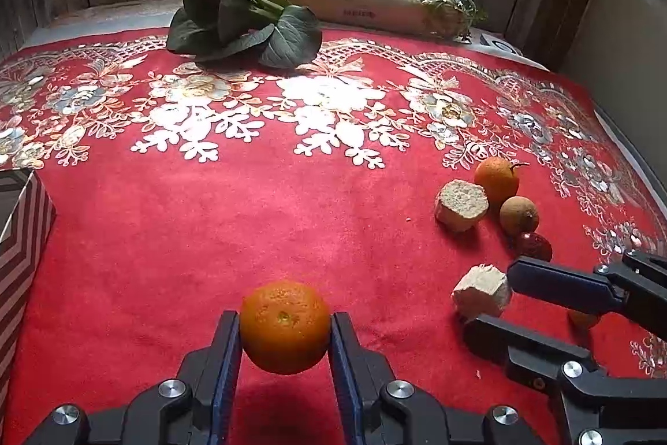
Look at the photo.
From the lens, the red floral cloth at pixel (193, 185) is about 20.0 cm away.
The orange at pixel (282, 319) measures 2.8 cm across.
